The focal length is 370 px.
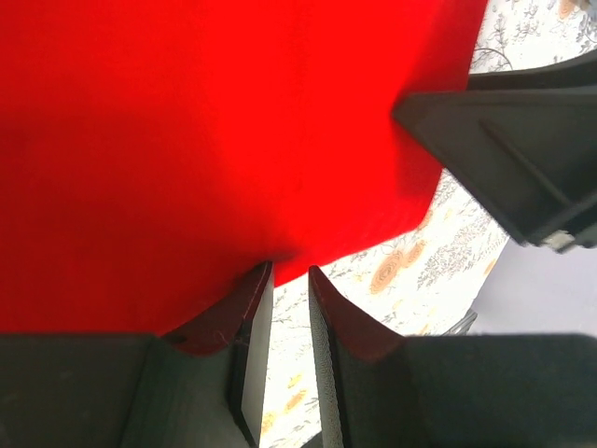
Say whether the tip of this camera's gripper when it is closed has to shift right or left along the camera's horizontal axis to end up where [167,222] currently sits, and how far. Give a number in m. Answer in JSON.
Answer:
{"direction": "left", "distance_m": 0.041}

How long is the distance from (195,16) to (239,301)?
0.080 m

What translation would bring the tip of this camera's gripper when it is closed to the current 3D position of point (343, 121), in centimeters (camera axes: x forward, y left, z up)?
(0.4, -2.3, 6.2)

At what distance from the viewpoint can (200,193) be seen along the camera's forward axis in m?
0.127

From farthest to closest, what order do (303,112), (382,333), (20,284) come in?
1. (303,112)
2. (20,284)
3. (382,333)

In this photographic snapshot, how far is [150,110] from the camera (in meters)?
0.106

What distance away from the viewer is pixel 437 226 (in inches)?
13.47

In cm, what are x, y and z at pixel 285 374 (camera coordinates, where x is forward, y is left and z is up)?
(28.7, 0.4, -11.6)

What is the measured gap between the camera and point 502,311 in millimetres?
671

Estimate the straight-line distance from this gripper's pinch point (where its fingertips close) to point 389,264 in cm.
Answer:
18.3

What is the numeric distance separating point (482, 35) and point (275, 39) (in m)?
0.175

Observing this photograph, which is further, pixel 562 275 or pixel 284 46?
pixel 562 275

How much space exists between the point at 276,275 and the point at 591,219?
138mm

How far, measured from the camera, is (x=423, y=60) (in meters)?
0.164

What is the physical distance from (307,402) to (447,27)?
32.4 cm

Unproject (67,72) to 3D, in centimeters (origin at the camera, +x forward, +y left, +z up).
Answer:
(9.0, 5.6, 3.9)

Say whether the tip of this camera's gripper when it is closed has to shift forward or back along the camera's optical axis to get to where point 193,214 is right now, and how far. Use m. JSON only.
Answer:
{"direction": "back", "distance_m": 0.020}

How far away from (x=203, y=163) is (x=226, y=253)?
3.9 cm

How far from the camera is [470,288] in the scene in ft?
1.894

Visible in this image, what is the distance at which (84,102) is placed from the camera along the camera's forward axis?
0.313 feet

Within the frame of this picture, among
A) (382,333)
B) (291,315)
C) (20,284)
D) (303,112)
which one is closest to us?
(382,333)

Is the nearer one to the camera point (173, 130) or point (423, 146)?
point (173, 130)

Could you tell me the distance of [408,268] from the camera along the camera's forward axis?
1.134 ft

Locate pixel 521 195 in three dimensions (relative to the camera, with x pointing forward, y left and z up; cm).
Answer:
(15.5, -9.9, 1.4)

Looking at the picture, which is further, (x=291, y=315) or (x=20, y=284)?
(x=291, y=315)

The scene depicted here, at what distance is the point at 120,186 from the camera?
11.0cm

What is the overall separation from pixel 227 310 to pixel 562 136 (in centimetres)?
14.5
